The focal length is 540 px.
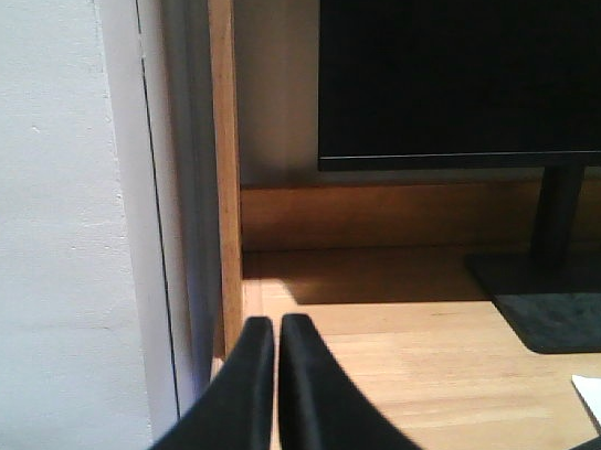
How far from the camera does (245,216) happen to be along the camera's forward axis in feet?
2.16

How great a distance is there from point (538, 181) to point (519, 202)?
32mm

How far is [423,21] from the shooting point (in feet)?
1.43

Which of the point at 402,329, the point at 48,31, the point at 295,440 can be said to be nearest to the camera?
the point at 295,440

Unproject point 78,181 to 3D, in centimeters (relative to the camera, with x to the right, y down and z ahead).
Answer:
(-15.5, -3.1, 37.5)

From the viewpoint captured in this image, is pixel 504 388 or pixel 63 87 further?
pixel 504 388

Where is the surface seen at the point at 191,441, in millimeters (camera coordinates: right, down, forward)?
(-14, 28, 71)

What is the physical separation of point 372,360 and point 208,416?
1.350 ft

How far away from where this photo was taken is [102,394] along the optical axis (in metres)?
0.45

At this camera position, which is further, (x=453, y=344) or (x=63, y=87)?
(x=453, y=344)

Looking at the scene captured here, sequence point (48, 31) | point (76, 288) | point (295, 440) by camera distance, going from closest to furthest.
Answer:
point (295, 440) → point (48, 31) → point (76, 288)

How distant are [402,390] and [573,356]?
0.16 metres

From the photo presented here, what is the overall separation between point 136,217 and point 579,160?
1.232 ft

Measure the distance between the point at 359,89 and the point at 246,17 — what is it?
209 mm

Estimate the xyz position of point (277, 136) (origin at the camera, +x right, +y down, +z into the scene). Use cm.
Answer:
(-2.7, -10.6, 64.8)

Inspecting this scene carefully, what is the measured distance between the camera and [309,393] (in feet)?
0.28

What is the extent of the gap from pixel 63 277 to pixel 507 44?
0.39m

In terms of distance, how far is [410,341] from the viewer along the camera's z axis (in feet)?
1.63

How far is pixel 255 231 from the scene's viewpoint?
2.184 ft

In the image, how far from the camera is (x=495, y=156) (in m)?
0.48

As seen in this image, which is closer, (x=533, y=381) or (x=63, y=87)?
(x=63, y=87)

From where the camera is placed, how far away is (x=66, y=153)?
0.37 meters

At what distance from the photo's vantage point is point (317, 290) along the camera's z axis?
584mm
